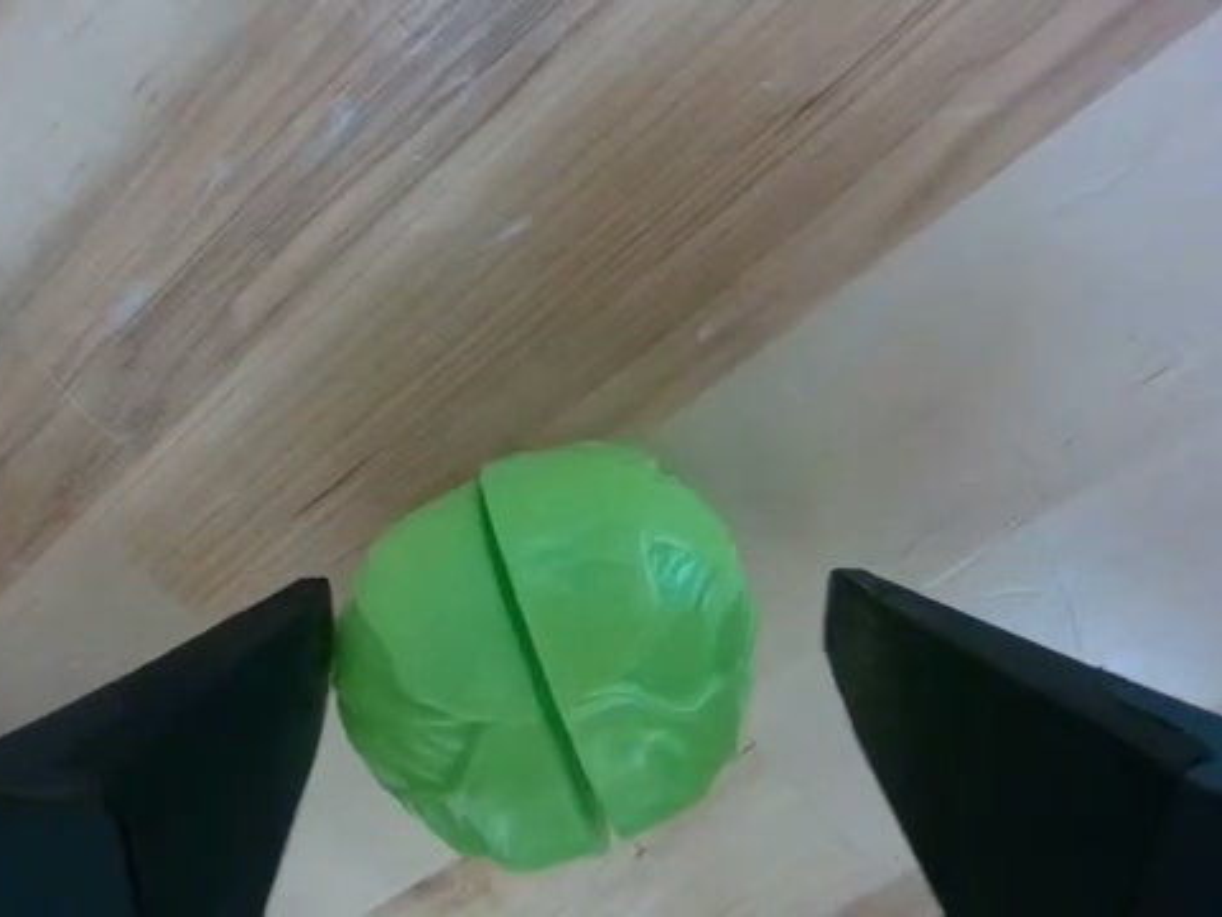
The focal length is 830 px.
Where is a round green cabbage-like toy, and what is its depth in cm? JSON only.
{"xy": [551, 622], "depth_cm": 8.8}
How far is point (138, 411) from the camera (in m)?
0.119
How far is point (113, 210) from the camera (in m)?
0.108
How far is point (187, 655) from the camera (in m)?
0.080
